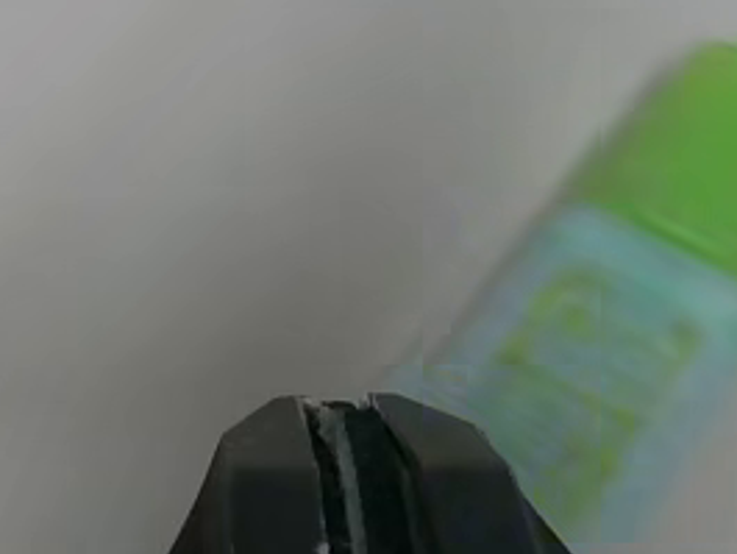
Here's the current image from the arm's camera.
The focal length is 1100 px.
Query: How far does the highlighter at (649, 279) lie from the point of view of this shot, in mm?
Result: Maybe 128 millimeters.
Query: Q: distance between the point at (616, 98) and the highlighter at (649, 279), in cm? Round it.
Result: 3 centimeters
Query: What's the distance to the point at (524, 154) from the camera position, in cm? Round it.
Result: Looks like 14 centimeters.
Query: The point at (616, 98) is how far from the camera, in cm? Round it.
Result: I'd estimate 15 centimeters.
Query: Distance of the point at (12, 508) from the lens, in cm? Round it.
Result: Maybe 11 centimeters.
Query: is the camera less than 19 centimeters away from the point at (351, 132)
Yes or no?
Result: Yes
